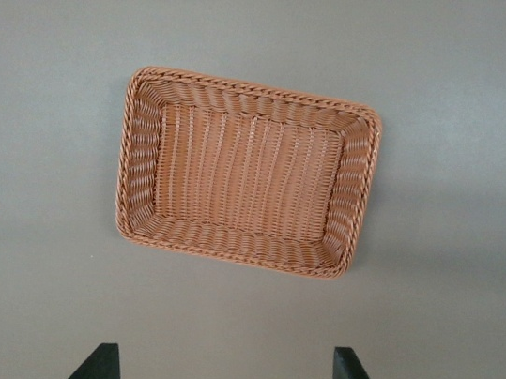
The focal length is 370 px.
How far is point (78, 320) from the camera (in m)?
0.625
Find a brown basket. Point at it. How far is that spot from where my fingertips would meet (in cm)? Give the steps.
Where the fingertips would meet: pixel (226, 366), depth ≈ 16.4 cm
Brown basket: pixel (243, 173), depth ≈ 55.6 cm
Forward = object depth − fingertip depth = 55.6 − 16.4 = 39.2 cm
Right of the fingertips ≈ 0.1 cm
Down from the fingertips ≈ -14.8 cm
Total distance = √(forward² + right² + down²) = √(39.2² + 0.1² + (-14.8)²) = 41.9 cm
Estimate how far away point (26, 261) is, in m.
0.606
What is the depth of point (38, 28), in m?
0.526
